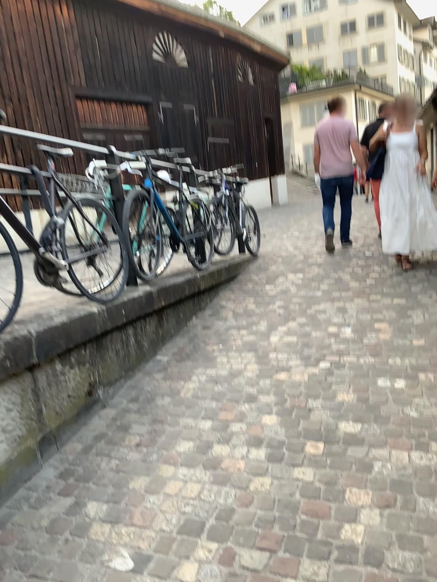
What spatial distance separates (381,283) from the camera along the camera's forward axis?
4.64 meters

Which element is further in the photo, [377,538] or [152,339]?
[152,339]

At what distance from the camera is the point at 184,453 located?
2.42 meters

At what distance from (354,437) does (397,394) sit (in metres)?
0.49

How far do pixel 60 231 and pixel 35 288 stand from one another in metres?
1.07

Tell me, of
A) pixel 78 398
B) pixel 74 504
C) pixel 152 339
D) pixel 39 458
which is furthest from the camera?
pixel 152 339

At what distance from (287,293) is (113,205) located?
6.77 ft

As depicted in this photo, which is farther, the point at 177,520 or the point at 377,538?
the point at 177,520

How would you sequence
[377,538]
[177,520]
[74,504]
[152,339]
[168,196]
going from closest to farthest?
[377,538], [177,520], [74,504], [152,339], [168,196]

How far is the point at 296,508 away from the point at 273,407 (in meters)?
0.78

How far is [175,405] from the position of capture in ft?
9.42

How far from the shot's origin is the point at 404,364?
302cm

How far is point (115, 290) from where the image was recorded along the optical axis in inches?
126

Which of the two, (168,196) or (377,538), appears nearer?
(377,538)

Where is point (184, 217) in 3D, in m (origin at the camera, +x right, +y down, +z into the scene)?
(-0.33, -0.72, 4.80)

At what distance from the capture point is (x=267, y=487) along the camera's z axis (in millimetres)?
2112

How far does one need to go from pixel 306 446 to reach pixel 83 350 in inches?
53.4

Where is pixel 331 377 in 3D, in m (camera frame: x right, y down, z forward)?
(0.68, 0.52, 2.96)

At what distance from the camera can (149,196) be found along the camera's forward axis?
3.86 metres

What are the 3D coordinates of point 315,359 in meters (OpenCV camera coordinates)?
(0.64, 0.45, 3.23)

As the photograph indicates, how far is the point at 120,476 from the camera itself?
7.57 feet

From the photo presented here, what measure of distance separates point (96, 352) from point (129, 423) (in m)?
0.49

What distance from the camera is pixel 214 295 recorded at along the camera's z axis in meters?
4.88
